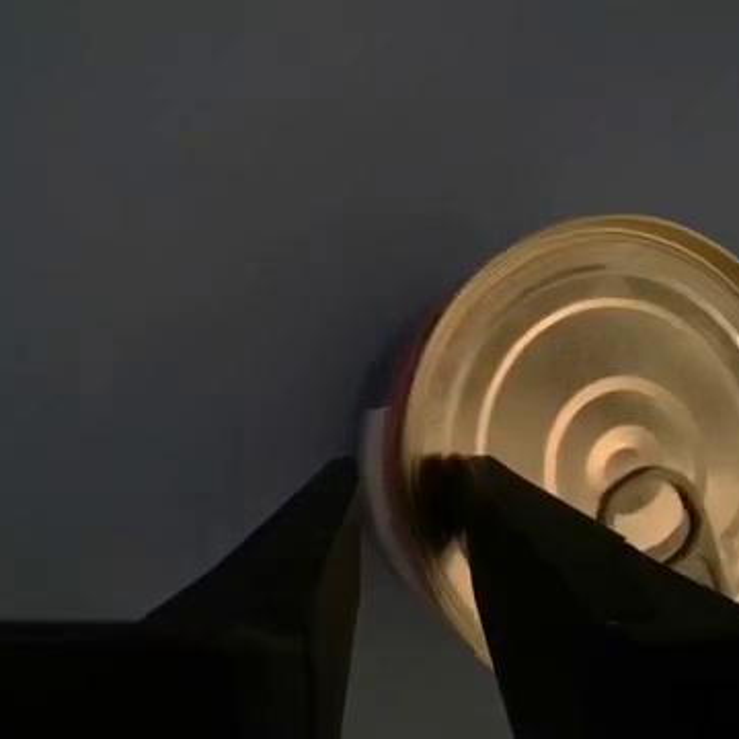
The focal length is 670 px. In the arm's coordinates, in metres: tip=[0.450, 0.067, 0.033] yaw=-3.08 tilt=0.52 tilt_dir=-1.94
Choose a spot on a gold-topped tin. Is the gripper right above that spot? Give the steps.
Gold-topped tin: at (620, 419)
Where the gripper would land: (413, 487)
Gap right in the picture ≈ 0.039 m
Gap up in the picture ≈ 0.012 m
Picture right, in the arm's axes = (cos(yaw), sin(yaw)) = (cos(-3.08), sin(-3.08)) = (-0.998, -0.062)
Picture up, in the arm's axes = (-sin(yaw), cos(yaw)) = (0.062, -0.998)
Move = gap right × picture right + gap up × picture up = 0.039 × (-0.998, -0.062) + 0.012 × (0.062, -0.998) = (-0.038, -0.014) m
Target = tip + move = (0.450, 0.067) + (-0.038, -0.014) = (0.412, 0.053) m
Length of the move = √((-0.038)² + (-0.014)²) = 0.040 m
Lined up (within 0.02 m)? 0.040 ≥ 0.02, so no
